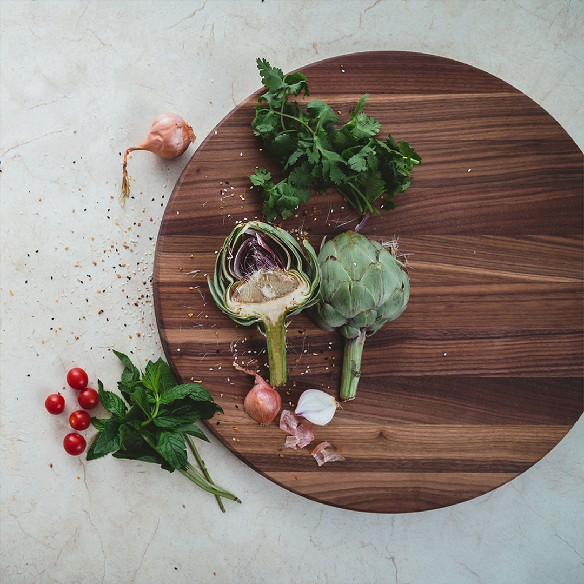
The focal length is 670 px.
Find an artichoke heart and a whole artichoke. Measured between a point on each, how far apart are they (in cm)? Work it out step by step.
Artichoke heart: at (265, 284), depth: about 69.7 cm
Whole artichoke: at (357, 297), depth: about 67.9 cm
Difference in the image plane: about 9.5 cm
Depth difference = 69.7 - 67.9 = 1.8 cm
Distance = sqrt(difference in the image plane^2 + depth difference^2) = sqrt(9.5^2 + 1.8^2) = 9.7 cm
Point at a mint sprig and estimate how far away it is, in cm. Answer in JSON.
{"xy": [156, 422], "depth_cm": 68.0}
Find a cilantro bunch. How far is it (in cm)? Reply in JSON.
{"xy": [324, 150], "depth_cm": 67.7}
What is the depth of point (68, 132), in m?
0.760
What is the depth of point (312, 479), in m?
0.730
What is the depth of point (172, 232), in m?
0.712
